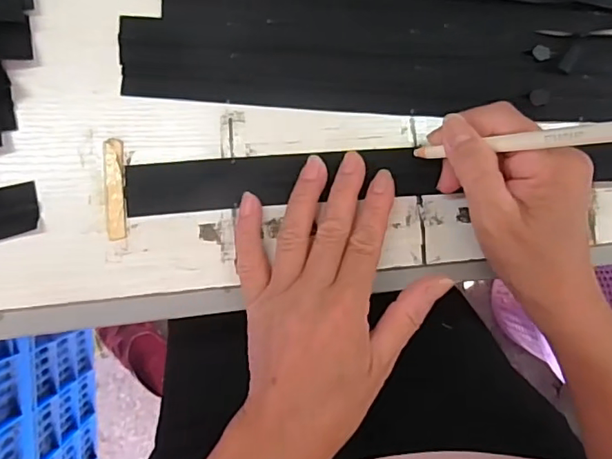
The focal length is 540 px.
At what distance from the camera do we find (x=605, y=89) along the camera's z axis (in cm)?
34.2

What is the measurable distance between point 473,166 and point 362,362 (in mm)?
120

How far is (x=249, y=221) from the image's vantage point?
0.317 meters

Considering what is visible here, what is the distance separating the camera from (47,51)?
0.323m

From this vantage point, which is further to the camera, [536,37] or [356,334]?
[536,37]

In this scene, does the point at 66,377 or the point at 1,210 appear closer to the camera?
the point at 1,210

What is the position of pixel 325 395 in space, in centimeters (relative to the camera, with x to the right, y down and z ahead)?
(1.1, 8.7, 29.0)

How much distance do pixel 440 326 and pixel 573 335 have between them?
0.740 feet

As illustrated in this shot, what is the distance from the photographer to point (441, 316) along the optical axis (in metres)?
0.524

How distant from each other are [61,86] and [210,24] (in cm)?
9.6

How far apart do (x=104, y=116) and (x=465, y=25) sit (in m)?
0.230

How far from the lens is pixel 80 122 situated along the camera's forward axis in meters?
0.323

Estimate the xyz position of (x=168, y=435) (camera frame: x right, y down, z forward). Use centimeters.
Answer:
(-11.3, 17.0, 46.5)

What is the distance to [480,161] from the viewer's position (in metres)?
0.279

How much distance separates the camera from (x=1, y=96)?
31.4 cm

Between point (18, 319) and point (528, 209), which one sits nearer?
point (528, 209)

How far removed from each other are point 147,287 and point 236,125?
11.0 cm

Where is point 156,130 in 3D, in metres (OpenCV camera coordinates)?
(-0.089, -0.060, 0.328)

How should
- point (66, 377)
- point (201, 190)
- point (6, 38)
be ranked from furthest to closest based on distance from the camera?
point (66, 377)
point (201, 190)
point (6, 38)

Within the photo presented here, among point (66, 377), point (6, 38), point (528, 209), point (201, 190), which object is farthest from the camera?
point (66, 377)

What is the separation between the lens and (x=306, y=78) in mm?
336

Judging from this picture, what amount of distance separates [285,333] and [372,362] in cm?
5.1

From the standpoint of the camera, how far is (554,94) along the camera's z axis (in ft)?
1.109
